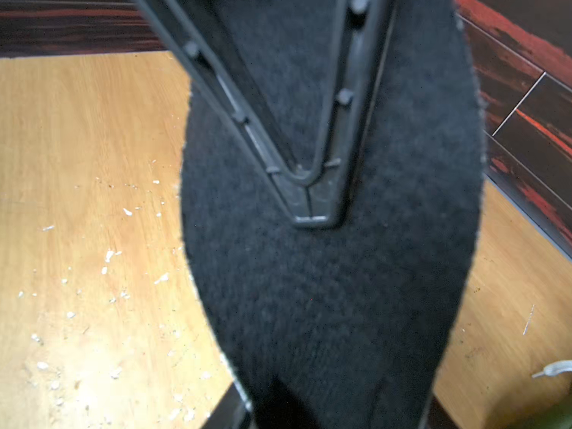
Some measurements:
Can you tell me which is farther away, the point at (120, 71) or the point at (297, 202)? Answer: the point at (120, 71)
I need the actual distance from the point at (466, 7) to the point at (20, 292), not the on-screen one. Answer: 67.8 cm
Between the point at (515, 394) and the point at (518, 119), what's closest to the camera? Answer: the point at (515, 394)
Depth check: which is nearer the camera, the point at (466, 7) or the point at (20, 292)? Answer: the point at (20, 292)
